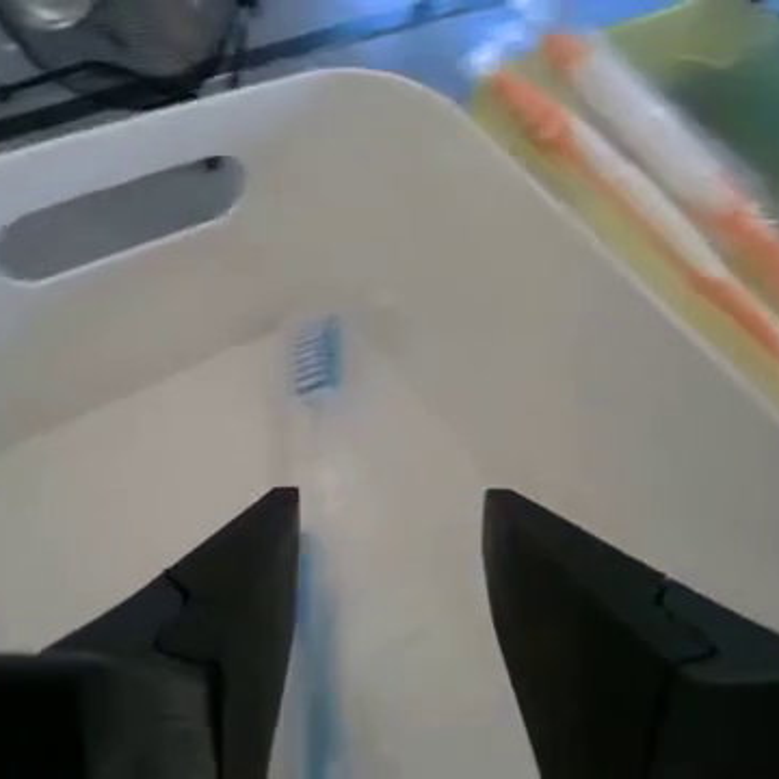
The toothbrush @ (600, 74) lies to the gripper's right.
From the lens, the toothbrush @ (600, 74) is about 0.19 m away.
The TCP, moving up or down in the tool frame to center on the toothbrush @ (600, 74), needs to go 0.07 m up.
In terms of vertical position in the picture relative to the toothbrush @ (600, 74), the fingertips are further down.
